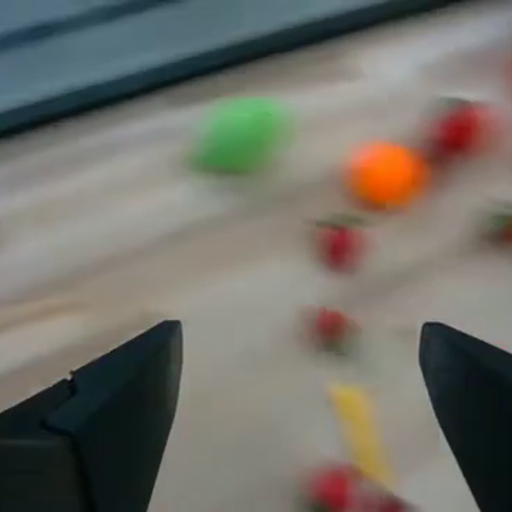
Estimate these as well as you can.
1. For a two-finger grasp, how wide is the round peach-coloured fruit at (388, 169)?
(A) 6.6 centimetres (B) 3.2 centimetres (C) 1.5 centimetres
(A) 6.6 centimetres
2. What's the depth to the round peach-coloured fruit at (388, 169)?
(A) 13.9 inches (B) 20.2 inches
(A) 13.9 inches
